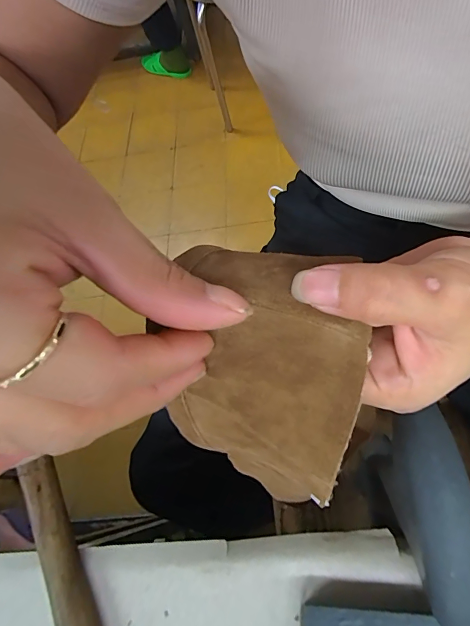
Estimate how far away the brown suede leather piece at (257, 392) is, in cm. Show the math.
Edges: (275, 252), (275, 500)
Physical size ~ 10.0 cm
Apparent size = 500 - 252 = 248 px
Focal length ~ 380 px
Distance = focal length * physical size / apparent size = 380 * 10.0 / 248 = 15.3 cm
